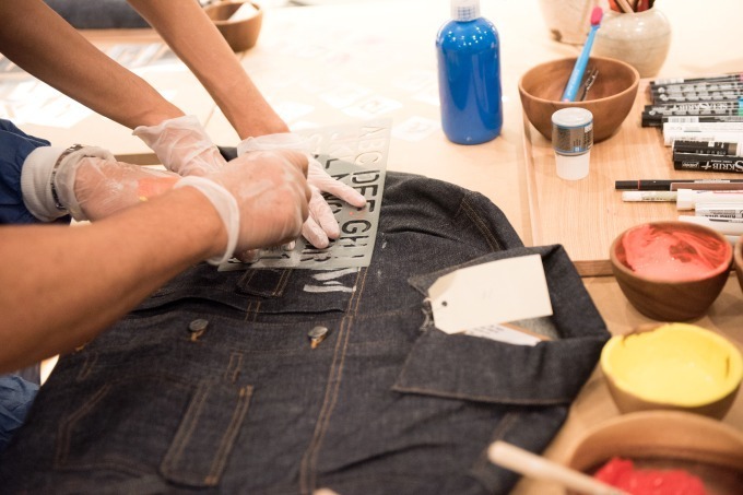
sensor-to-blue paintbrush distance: 120.1 cm.
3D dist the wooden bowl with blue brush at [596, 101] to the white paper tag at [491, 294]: 31.5 cm.
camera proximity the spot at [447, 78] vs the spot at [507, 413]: The spot at [507, 413].
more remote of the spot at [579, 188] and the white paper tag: The spot at [579, 188].
